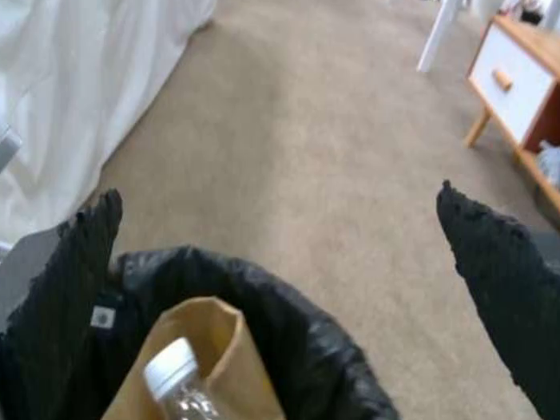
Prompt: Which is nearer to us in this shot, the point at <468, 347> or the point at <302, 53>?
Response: The point at <468, 347>.

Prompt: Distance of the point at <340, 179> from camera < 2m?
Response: Yes.

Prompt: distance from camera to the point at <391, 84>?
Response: 1.96m.

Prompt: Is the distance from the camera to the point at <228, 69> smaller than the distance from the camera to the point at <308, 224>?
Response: No.

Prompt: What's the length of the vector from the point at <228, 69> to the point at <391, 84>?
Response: 0.84m.

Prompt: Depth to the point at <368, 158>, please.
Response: 1.41m.

